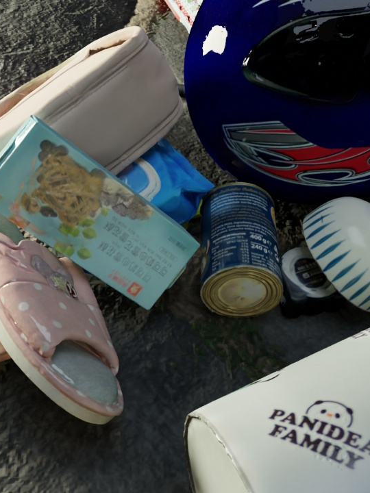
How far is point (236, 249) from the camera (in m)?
0.554
